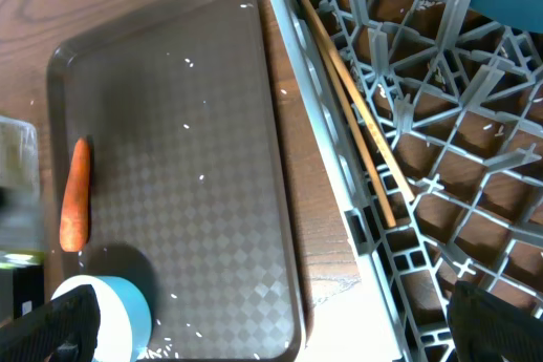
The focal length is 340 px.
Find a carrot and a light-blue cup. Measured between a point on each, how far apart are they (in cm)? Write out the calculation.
Carrot: at (77, 190), depth ≈ 40.3 cm
Light-blue cup: at (124, 335), depth ≈ 33.8 cm
Offset across the image ≈ 16.7 cm
Depth offset = 40.3 - 33.8 = 6.5 cm
Distance = sqrt(offset across the image^2 + depth offset^2) = sqrt(16.7^2 + 6.5^2) = 17.9 cm
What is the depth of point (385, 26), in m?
0.294
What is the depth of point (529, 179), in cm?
25.2
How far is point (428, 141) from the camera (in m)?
0.282
